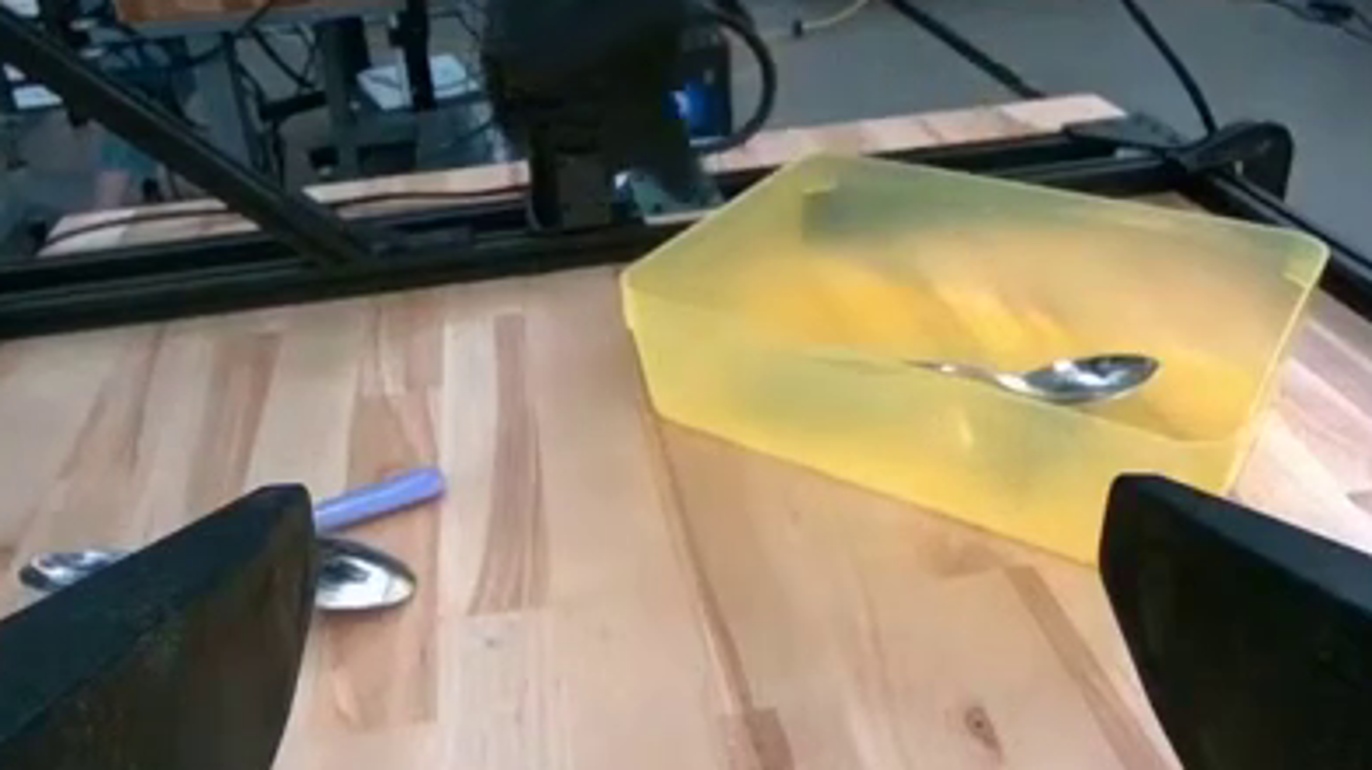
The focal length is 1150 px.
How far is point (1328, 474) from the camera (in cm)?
45.1
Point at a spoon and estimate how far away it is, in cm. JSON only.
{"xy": [1079, 379], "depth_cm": 49.4}
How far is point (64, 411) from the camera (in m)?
0.573
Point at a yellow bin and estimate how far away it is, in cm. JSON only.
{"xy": [869, 267], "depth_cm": 61.8}
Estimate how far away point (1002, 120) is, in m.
0.814
